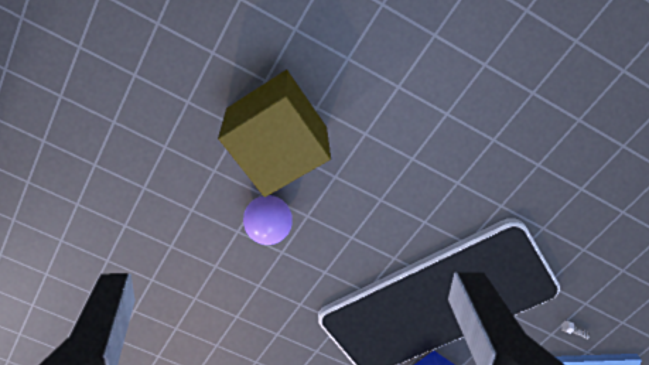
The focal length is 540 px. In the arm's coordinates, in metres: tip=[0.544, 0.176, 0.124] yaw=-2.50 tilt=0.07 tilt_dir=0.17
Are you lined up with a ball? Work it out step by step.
Ball: pixel (267, 219)
Going straight down, the gripper lands at: (292, 65)
Offset right in the image: about -0.012 m
Offset up in the image: about -0.090 m
Image right, in the arm's axes = (cos(yaw), sin(yaw)) = (cos(-2.50), sin(-2.50)) = (-0.801, -0.598)
Image up, in the arm's axes = (-sin(yaw), cos(yaw)) = (0.598, -0.801)
Move = offset right * image right + offset up * image up = -0.012 * (-0.801, -0.598) + (-0.090) * (0.598, -0.801) = (-0.044, 0.079) m
Target = tip + move = (0.544, 0.176) + (-0.044, 0.079) = (0.500, 0.255) m
Length of the move = sqrt((-0.044)^2 + 0.079^2) = 0.090 m
Lined up (within 0.02 m)? 0.090 >= 0.02, so no
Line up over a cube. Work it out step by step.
Cube: pixel (275, 135)
Going straight down, the gripper lands at: (292, 65)
Offset right in the image: about -0.009 m
Offset up in the image: about -0.025 m
Image right, in the arm's axes = (cos(yaw), sin(yaw)) = (cos(-2.50), sin(-2.50)) = (-0.801, -0.598)
Image up, in the arm's axes = (-sin(yaw), cos(yaw)) = (0.598, -0.801)
Move = offset right * image right + offset up * image up = -0.009 * (-0.801, -0.598) + (-0.025) * (0.598, -0.801) = (-0.008, 0.025) m
Target = tip + move = (0.544, 0.176) + (-0.008, 0.025) = (0.536, 0.201) m
Length of the move = sqrt((-0.008)^2 + 0.025^2) = 0.026 m
Lined up before the move (within 0.02 m)? 0.026 >= 0.02, so no
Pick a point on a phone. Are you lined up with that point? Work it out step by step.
Phone: pixel (420, 293)
Going straight down, the gripper lands at: (292, 65)
Offset right in the image: about 0.096 m
Offset up in the image: about -0.162 m
Image right, in the arm's axes = (cos(yaw), sin(yaw)) = (cos(-2.50), sin(-2.50)) = (-0.801, -0.598)
Image up, in the arm's axes = (-sin(yaw), cos(yaw)) = (0.598, -0.801)
Move = offset right * image right + offset up * image up = 0.096 * (-0.801, -0.598) + (-0.162) * (0.598, -0.801) = (-0.174, 0.072) m
Target = tip + move = (0.544, 0.176) + (-0.174, 0.072) = (0.370, 0.248) m
Length of the move = sqrt((-0.174)^2 + 0.072^2) = 0.188 m
Lined up (within 0.02 m)? 0.188 >= 0.02, so no
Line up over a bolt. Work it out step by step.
Bolt: pixel (571, 328)
Going straight down, the gripper lands at: (292, 65)
Offset right in the image: about 0.209 m
Offset up in the image: about -0.190 m
Image right, in the arm's axes = (cos(yaw), sin(yaw)) = (cos(-2.50), sin(-2.50)) = (-0.801, -0.598)
Image up, in the arm's axes = (-sin(yaw), cos(yaw)) = (0.598, -0.801)
Move = offset right * image right + offset up * image up = 0.209 * (-0.801, -0.598) + (-0.190) * (0.598, -0.801) = (-0.281, 0.027) m
Target = tip + move = (0.544, 0.176) + (-0.281, 0.027) = (0.263, 0.203) m
Length of the move = sqrt((-0.281)^2 + 0.027^2) = 0.282 m
Lined up before the move (within 0.02 m)? 0.282 >= 0.02, so no
